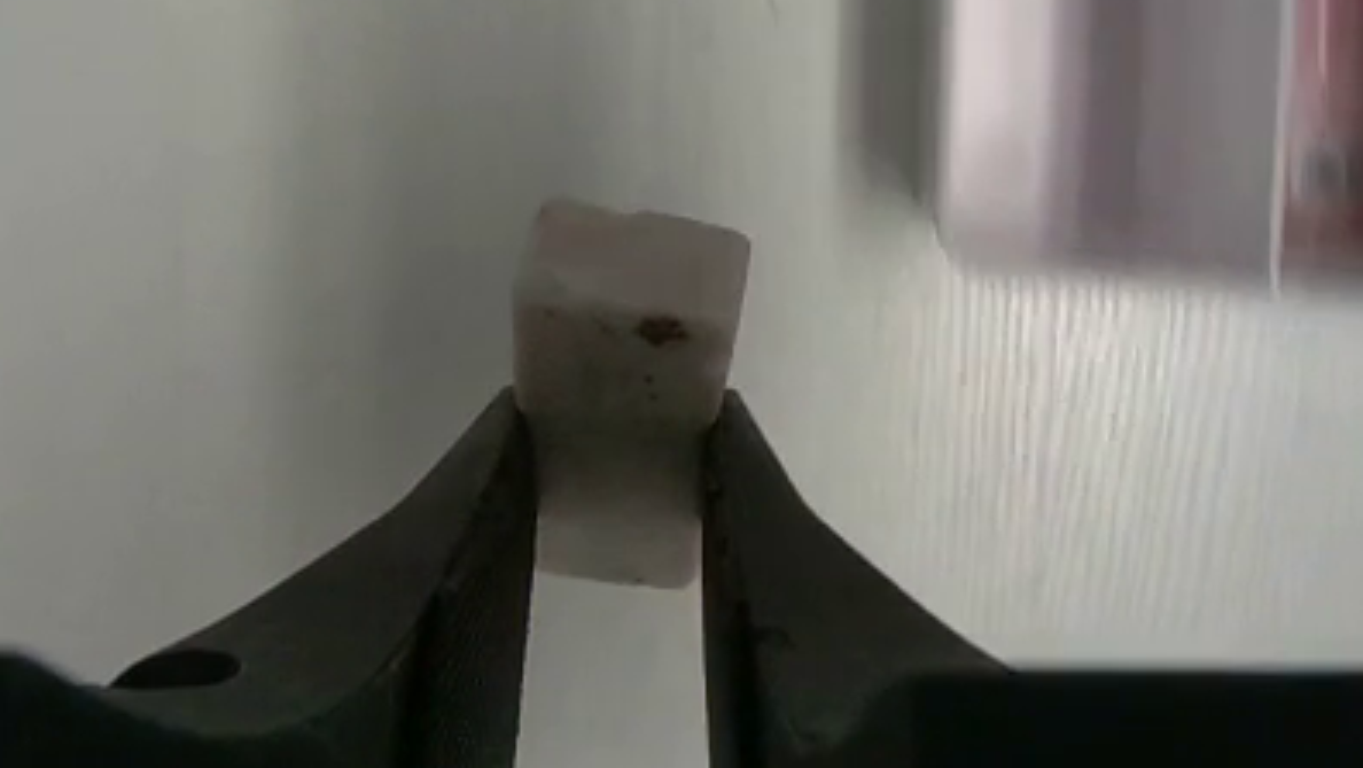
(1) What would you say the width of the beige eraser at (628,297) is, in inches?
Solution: 0.8 in
